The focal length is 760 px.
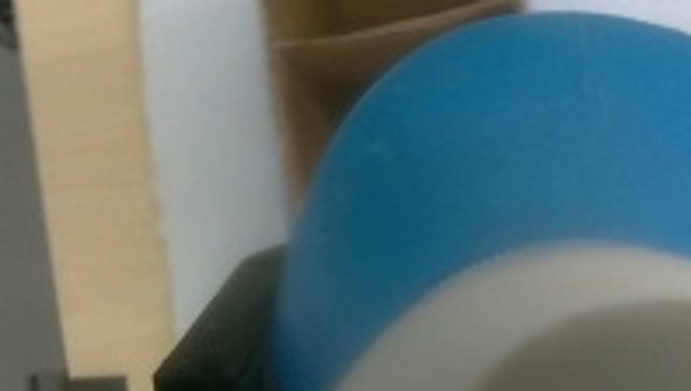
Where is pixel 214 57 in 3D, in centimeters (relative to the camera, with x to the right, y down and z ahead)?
(-7.8, -8.4, 49.6)

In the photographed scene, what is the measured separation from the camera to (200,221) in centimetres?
49.3

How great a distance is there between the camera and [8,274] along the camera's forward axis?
1296mm

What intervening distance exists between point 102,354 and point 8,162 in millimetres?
883

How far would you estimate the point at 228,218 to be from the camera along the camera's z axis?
48.8cm

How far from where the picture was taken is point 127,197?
0.515 metres

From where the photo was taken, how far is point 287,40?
324 millimetres

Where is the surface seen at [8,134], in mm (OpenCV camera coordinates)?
(-527, -92, 1305)

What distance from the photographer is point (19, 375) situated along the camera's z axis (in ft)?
4.211

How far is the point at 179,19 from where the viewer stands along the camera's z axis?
1.653 ft

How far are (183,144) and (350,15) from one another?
0.133 meters

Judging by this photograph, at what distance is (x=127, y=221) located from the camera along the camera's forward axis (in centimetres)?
51.4

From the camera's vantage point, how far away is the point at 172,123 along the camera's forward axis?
501 millimetres

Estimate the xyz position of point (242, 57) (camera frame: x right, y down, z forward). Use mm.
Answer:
(-61, -84, 492)

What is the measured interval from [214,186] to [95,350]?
5.47 inches
